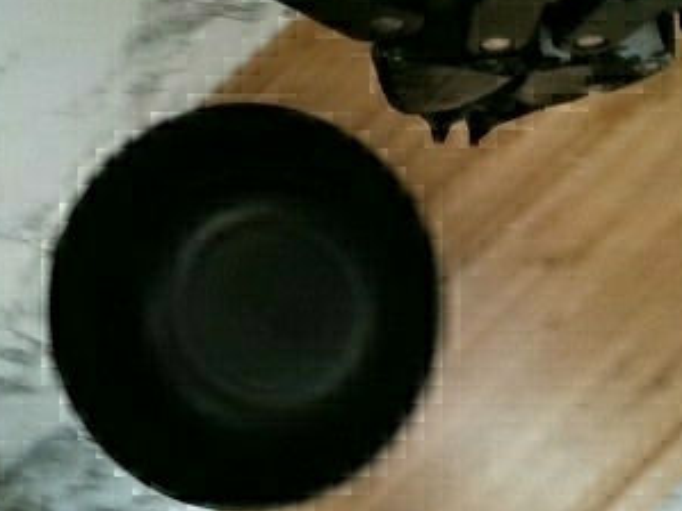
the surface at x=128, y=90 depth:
406 millimetres.
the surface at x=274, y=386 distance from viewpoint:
351 millimetres.
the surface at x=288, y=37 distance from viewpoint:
386 millimetres.
